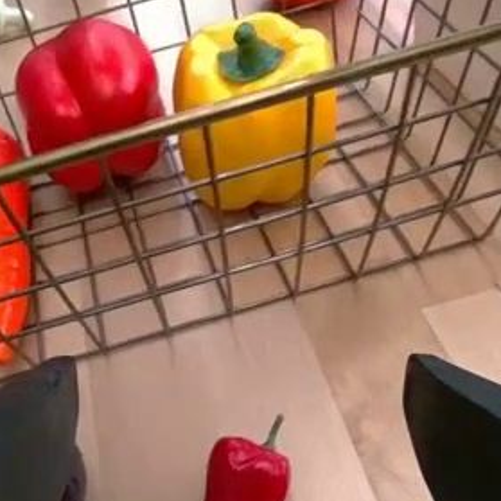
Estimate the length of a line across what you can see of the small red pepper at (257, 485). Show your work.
Real size ≈ 2.6 cm
Edges: (207, 480), (287, 489)
Apparent size = √((287 − 207)² + (489 − 480)²) = 81 px
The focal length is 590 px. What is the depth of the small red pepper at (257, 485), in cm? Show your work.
Distance = focal length × real size / apparent size = 590 × 2.6 / 81 = 18.9 cm
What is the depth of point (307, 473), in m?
0.208
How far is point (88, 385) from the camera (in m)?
0.247
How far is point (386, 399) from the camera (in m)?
0.220
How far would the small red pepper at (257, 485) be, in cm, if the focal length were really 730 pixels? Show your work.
Distance = focal length × real size / apparent size = 730 × 2.6 / 81 = 23.4 cm
